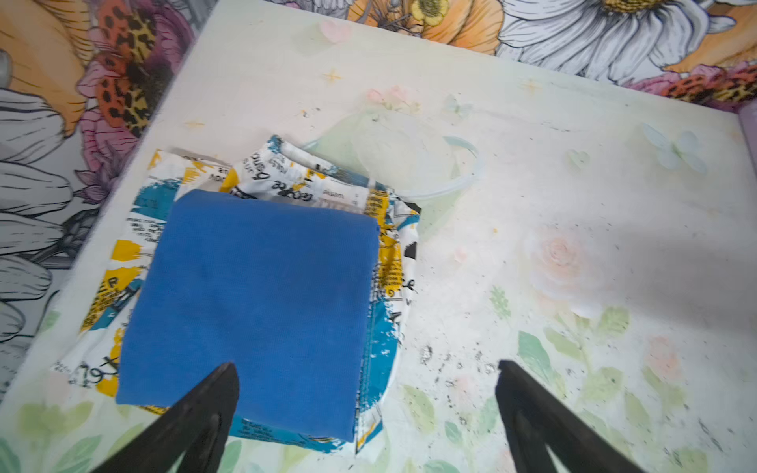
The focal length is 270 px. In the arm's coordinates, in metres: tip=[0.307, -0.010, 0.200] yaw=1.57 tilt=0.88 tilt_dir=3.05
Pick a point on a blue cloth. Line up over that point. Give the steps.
Blue cloth: pixel (256, 291)
Where the gripper would land: (349, 366)
Gap right in the image ~ -0.079 m
Gap up in the image ~ 0.053 m
Image right, in the arm's axes = (cos(yaw), sin(yaw)) = (cos(1.57), sin(1.57)) = (0.001, 1.000)
Image up, in the arm's axes = (-sin(yaw), cos(yaw)) = (-1.000, 0.001)
Move = gap right * image right + gap up * image up = -0.079 * (0.001, 1.000) + 0.053 * (-1.000, 0.001) = (-0.053, -0.079) m
Goal = tip + move = (0.307, -0.010) + (-0.053, -0.079) = (0.254, -0.089) m
Length of the move = sqrt((-0.053)**2 + (-0.079)**2) = 0.095 m
Lined up before moving (within 0.02 m)? 0.095 >= 0.02, so no
